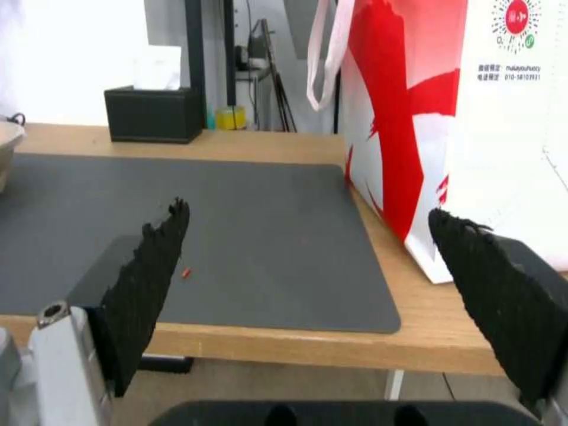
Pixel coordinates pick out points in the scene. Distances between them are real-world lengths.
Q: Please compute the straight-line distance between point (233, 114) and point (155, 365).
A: The direct distance between point (233, 114) and point (155, 365) works out to 86.1 cm.
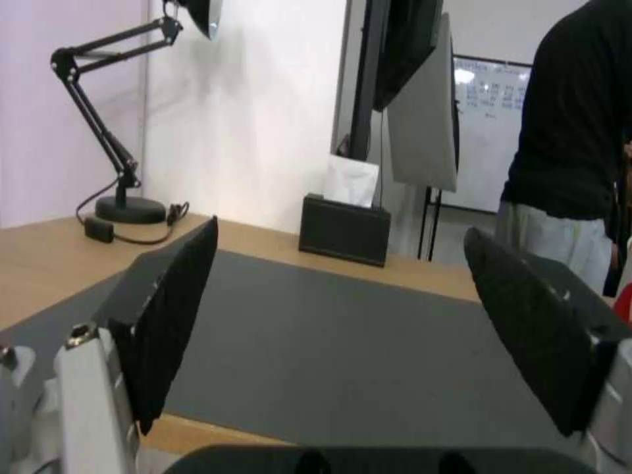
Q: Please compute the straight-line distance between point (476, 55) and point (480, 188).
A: The direct distance between point (476, 55) and point (480, 188) works out to 84.6 cm.
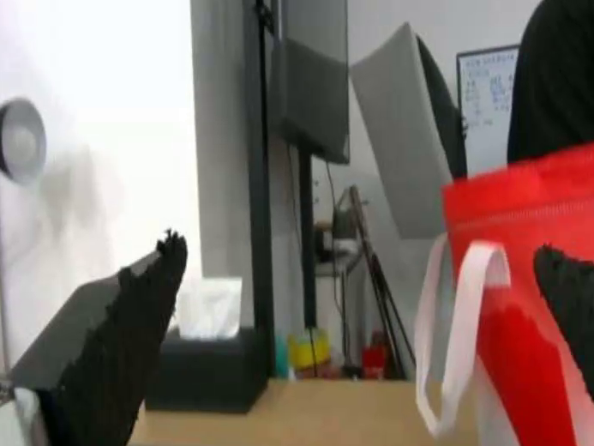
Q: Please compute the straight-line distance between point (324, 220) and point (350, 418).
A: The direct distance between point (324, 220) and point (350, 418) works out to 216.6 cm.
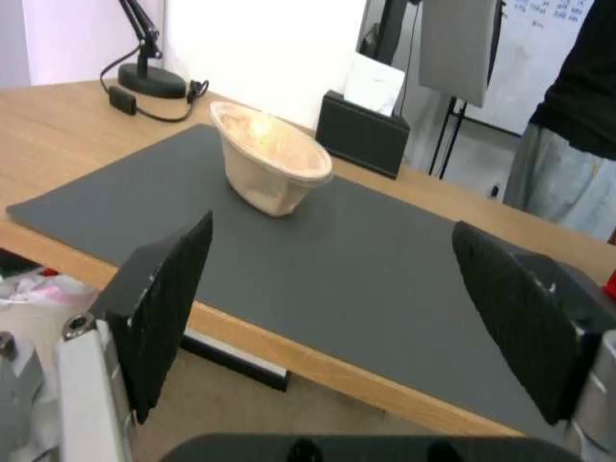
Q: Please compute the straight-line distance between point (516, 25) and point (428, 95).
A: The direct distance between point (516, 25) and point (428, 95) works out to 72.0 cm.
